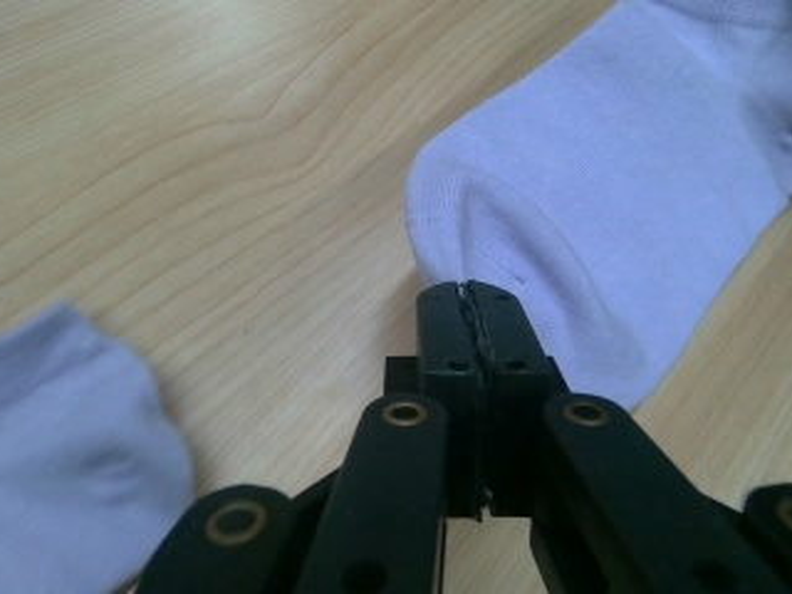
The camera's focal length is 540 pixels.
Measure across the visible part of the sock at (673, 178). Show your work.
Actual span ≈ 7.9 cm
Edges: (541, 68), (752, 244)
Apparent span = √((752 − 541)² + (244 − 68)²) = 275 px
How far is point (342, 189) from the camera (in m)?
0.181
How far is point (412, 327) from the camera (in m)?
0.163
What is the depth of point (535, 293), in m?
0.117
